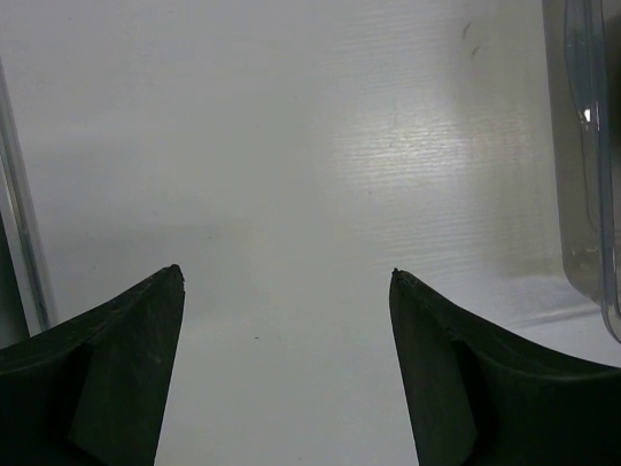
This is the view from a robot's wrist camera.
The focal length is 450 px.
Q1. Straight-line distance, point <373, 133> to point <98, 343>? I need it in centimeters. Just the number.
A1. 29.8

Q2. For this image, determine the depth of point <98, 343>. I need it in centimeters. Just the number.
A2. 8.6

Q3. When you look at this picture and think about how far things are from the camera, which would you say is nearer, point <496, 340> or point <106, 185>?
A3. point <496, 340>

Q4. Need depth of point <119, 129> from the camera. I need it in centimeters. Just the number.
A4. 33.1

Q5. Out of point <76, 403> and point <373, 133>, which is closer in?
A5. point <76, 403>

Q6. How far away from the viewer does point <272, 144> sit? I need it in centimeters. Just the number.
A6. 34.5

Q7. Give an estimate of the distance between point <76, 403> and point <119, 129>. I need it in centimeters. Just the number.
A7. 29.2

